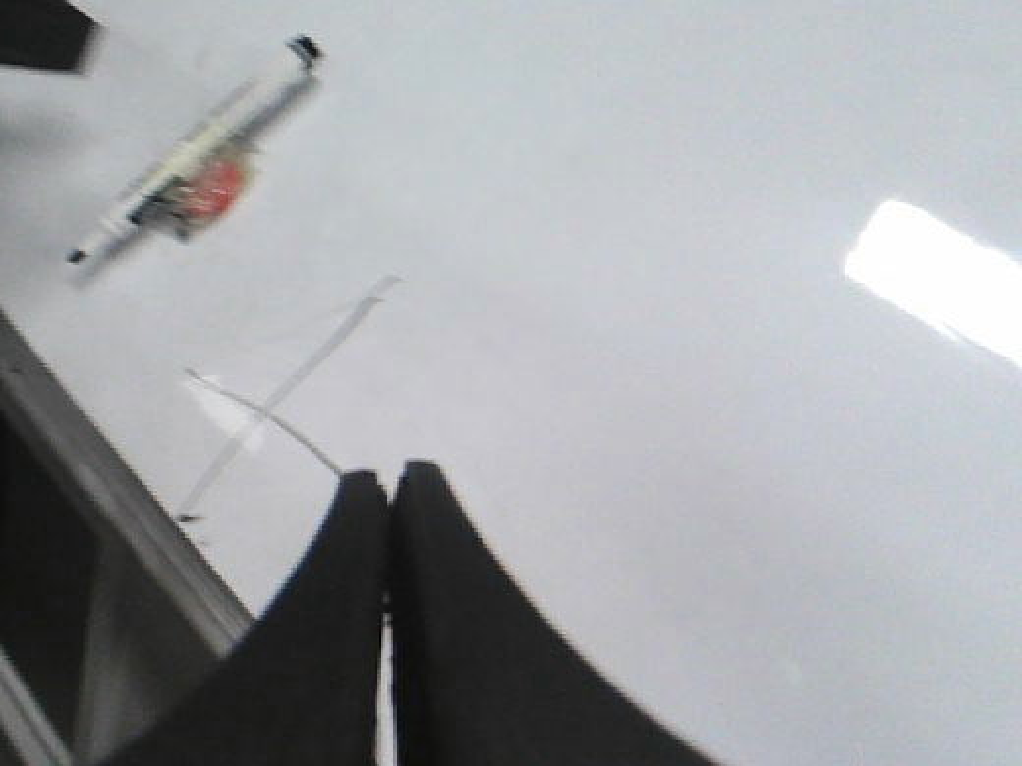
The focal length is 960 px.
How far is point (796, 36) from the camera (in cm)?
35.5
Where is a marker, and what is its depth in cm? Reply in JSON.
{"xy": [260, 99], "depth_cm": 42.0}
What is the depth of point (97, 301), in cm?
42.9
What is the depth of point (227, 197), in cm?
42.1
